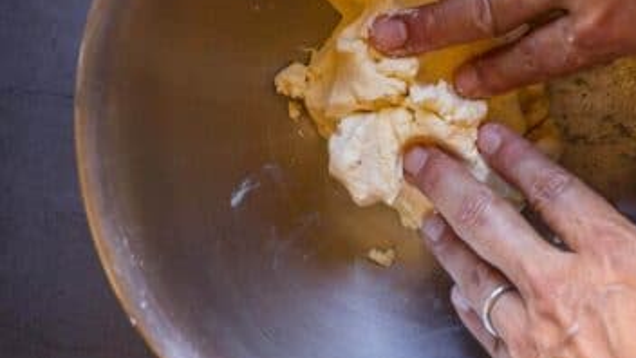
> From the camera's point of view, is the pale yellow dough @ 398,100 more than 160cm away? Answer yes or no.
No.
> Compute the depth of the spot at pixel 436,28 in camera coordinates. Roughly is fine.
I'd say 61cm.
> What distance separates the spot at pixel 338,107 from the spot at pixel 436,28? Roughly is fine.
About 6cm, straight-line.
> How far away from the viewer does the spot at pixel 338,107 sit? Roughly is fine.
Approximately 64cm.
